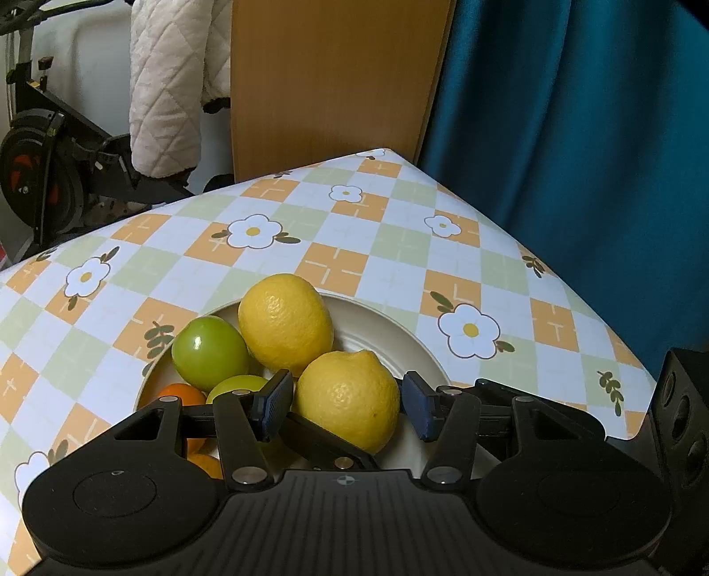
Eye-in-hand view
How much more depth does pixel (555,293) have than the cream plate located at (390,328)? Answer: The additional distance from the camera to pixel (555,293), beyond the cream plate located at (390,328), is 0.083 m.
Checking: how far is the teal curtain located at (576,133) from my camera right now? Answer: The picture puts the teal curtain located at (576,133) at a depth of 0.301 m.
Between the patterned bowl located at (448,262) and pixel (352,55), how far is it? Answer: There isn't a patterned bowl in this view.
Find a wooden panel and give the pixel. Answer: (333,80)
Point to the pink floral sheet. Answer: I don't see the pink floral sheet anywhere in the frame.
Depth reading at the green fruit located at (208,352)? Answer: In camera coordinates, the green fruit located at (208,352) has a depth of 0.173 m.
